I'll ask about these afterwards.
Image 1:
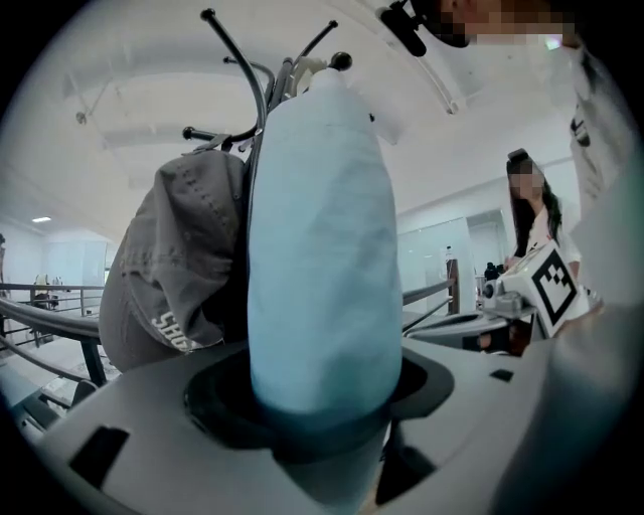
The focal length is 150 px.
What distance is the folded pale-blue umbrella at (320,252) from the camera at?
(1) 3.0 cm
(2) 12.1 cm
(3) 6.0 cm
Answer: 3
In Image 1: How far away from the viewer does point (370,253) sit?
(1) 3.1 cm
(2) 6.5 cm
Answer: 2
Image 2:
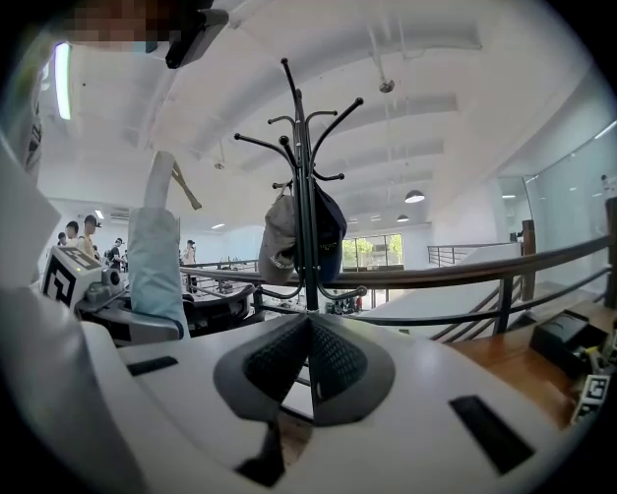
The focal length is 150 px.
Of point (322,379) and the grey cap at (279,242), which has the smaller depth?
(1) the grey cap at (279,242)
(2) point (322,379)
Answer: 2
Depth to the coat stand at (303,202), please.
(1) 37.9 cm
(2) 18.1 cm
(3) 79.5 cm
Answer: 1
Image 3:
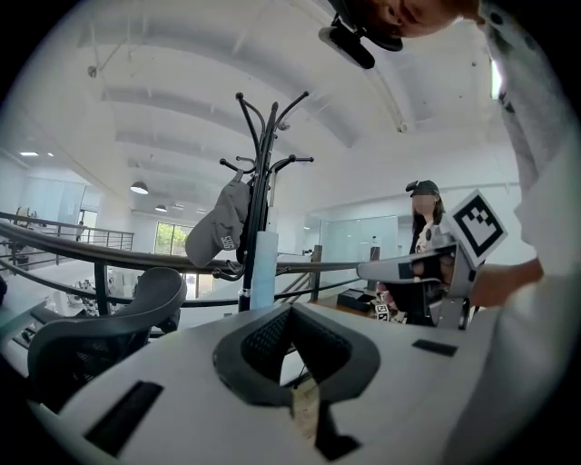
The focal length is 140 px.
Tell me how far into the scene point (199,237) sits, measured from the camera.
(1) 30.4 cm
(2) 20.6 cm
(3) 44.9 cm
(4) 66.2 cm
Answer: 1
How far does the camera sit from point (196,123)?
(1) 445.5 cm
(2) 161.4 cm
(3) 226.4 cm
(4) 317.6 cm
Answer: 3
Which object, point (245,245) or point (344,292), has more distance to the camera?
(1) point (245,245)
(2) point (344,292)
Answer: 2
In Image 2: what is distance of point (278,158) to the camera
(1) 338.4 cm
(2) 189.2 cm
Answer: 1
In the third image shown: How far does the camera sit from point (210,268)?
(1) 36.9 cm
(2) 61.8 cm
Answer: 2
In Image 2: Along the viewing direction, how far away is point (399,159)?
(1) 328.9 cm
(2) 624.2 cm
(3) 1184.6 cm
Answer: 1
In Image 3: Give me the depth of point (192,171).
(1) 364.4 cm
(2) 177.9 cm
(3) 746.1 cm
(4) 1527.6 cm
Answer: 1
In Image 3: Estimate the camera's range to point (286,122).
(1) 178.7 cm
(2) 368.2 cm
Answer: 1
